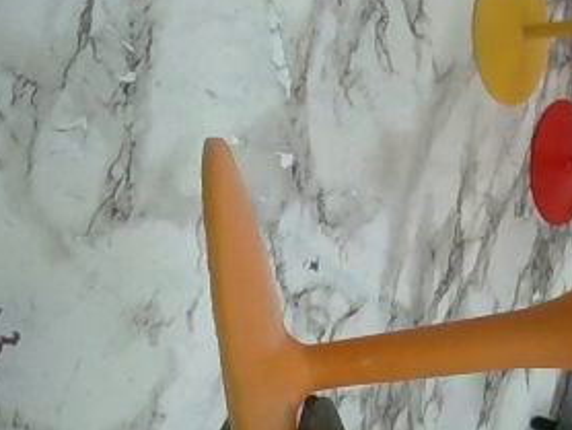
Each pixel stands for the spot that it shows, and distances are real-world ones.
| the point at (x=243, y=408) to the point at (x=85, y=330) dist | 17.8 cm |
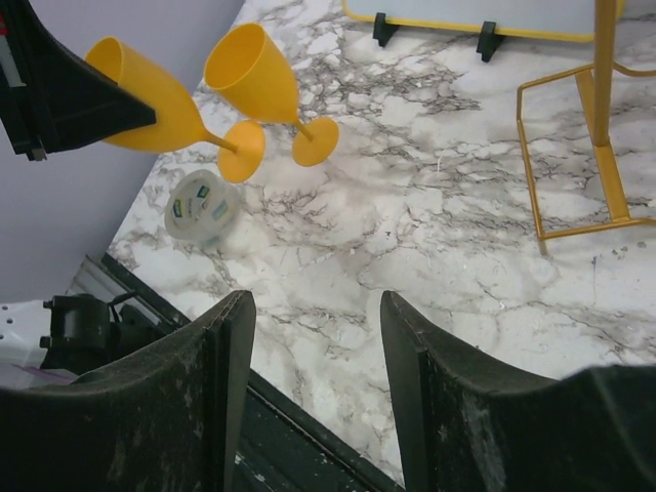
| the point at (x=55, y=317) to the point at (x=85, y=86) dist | 29.7 cm |
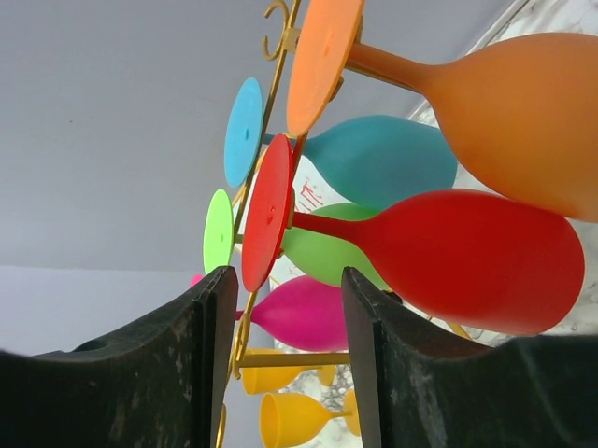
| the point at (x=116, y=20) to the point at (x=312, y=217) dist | 38.0 cm |
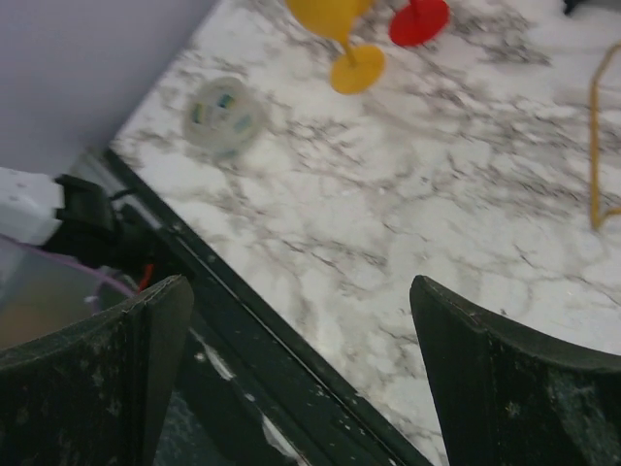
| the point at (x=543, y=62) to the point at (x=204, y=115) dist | 42.6 cm |
